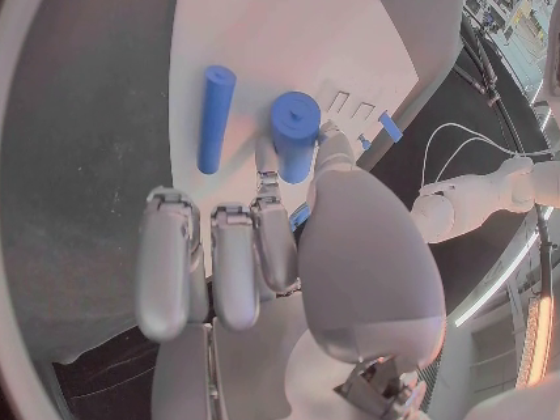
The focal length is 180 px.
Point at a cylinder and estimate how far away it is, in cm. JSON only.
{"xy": [219, 80], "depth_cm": 6.5}
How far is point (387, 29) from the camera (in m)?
0.127
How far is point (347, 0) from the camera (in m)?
0.085
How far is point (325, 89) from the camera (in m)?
0.139
